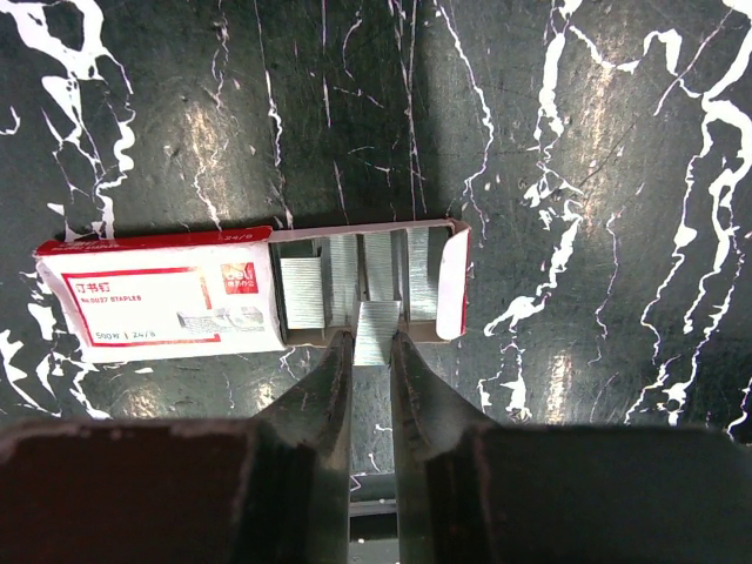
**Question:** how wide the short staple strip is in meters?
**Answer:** 0.011m

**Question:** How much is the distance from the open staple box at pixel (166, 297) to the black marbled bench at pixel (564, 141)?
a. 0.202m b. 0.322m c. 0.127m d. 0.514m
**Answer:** c.

